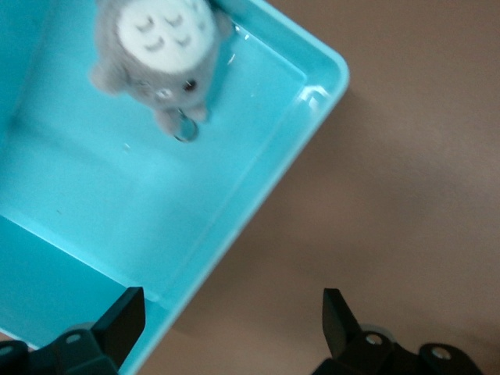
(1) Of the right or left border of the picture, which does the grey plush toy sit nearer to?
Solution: Left
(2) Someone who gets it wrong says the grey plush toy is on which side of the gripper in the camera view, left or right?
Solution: Right
